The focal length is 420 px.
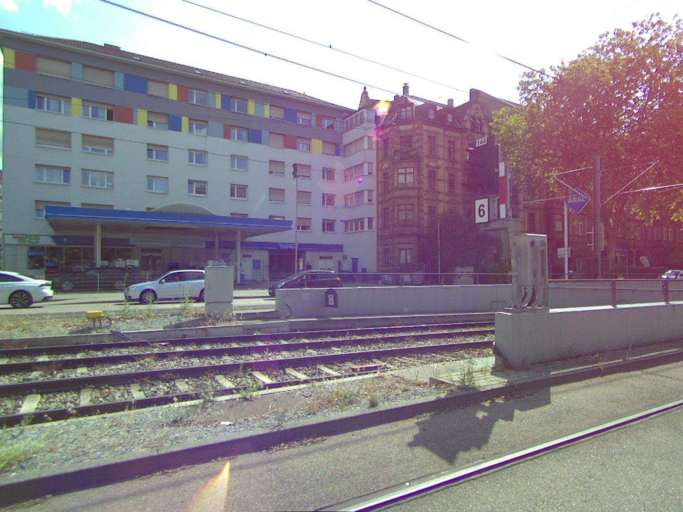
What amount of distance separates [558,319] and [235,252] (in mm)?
29976

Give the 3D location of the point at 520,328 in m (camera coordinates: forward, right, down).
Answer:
(6.04, 2.51, 0.98)

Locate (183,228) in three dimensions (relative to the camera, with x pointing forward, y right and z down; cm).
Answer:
(3721, -1420, -243)

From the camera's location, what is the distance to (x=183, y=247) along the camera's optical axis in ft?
127

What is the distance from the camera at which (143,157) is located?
3688 cm

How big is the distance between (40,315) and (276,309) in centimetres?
673

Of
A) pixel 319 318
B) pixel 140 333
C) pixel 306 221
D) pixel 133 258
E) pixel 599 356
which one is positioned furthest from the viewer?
pixel 306 221

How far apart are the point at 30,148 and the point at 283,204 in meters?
22.3

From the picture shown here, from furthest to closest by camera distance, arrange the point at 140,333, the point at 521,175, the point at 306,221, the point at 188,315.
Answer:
1. the point at 306,221
2. the point at 521,175
3. the point at 188,315
4. the point at 140,333

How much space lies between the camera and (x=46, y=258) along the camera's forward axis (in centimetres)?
3285

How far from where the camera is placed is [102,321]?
1000 cm

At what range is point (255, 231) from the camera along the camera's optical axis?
38242 millimetres

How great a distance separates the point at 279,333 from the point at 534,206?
163 ft

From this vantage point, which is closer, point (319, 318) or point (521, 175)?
point (319, 318)

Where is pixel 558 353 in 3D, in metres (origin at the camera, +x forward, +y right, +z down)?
(6.57, 3.30, 1.42)

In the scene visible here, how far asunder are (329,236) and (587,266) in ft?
94.5

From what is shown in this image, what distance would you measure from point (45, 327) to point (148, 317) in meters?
2.23

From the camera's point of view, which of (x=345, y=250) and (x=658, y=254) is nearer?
(x=345, y=250)

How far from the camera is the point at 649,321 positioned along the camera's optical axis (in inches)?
324

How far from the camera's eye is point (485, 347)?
31.9 feet

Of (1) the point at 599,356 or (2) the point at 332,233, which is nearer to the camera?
(1) the point at 599,356

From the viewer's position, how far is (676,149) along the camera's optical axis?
32355 millimetres

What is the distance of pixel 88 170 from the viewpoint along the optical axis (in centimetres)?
3485
